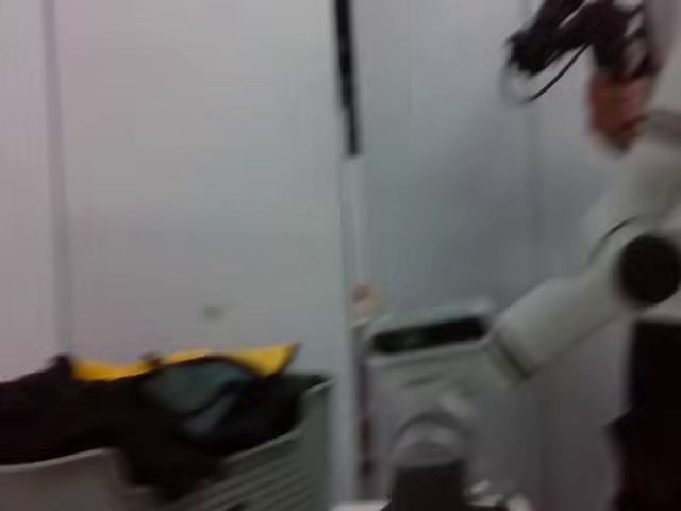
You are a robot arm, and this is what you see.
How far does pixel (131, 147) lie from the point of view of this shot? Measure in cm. Estimated at 77.8 cm.
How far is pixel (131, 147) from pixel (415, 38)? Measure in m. Around 0.473 m.
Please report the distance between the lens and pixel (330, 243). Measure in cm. Looks like 87.4 cm.
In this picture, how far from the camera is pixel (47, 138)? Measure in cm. I'd say 69.3 cm.
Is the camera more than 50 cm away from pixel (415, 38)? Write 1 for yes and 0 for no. 1
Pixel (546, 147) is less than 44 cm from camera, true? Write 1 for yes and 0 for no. 0
